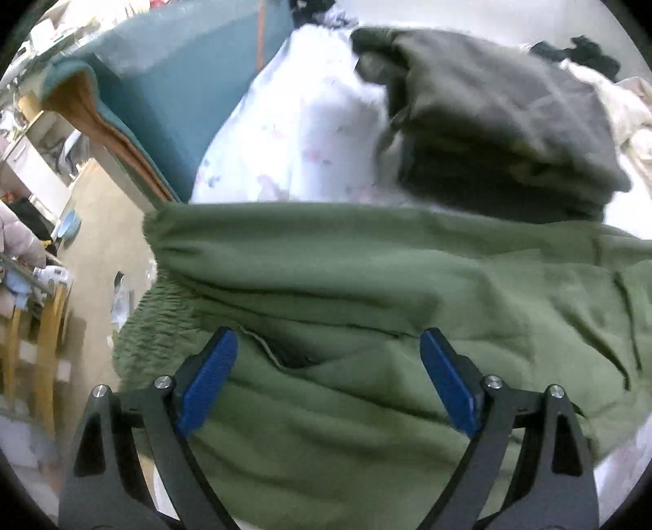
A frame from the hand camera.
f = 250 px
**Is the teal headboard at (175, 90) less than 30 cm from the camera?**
yes

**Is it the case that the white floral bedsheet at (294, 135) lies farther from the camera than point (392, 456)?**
yes

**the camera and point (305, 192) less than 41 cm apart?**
yes

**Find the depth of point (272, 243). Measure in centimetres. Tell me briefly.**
Close to 13.0 cm.

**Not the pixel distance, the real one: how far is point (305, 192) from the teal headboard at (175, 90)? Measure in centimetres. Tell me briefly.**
Around 15.7 cm, point to point.

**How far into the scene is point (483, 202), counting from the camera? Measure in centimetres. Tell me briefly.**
Around 19.1 cm.

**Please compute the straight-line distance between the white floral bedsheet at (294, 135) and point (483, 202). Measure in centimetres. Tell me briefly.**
My estimate is 19.7 cm.

